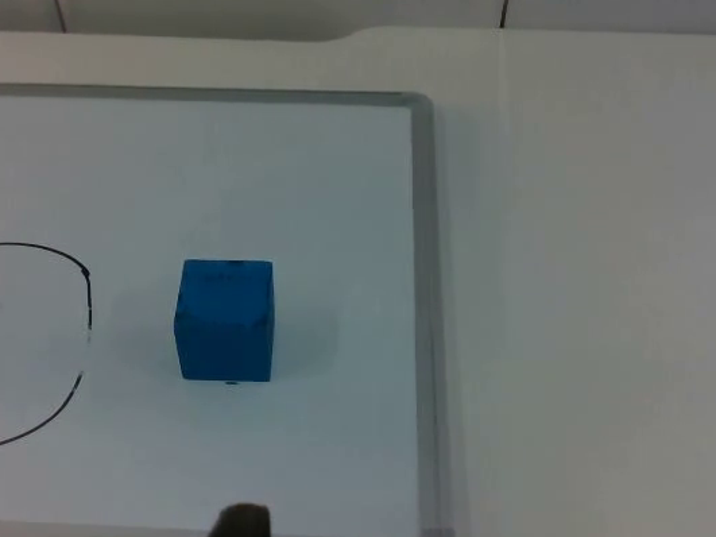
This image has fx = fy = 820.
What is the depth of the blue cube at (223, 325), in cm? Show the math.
True span ≈ 6.7 cm
Edge pixels: (223, 379), (225, 261)
Span in pixels = √((225 - 223)² + (379 - 261)²) = 118 px
Depth = focal length × true span / span in pixels = 820 × 6.7 / 118 = 46.6 cm
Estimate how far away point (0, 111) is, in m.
0.637
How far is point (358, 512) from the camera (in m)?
0.412
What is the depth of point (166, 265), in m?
0.527
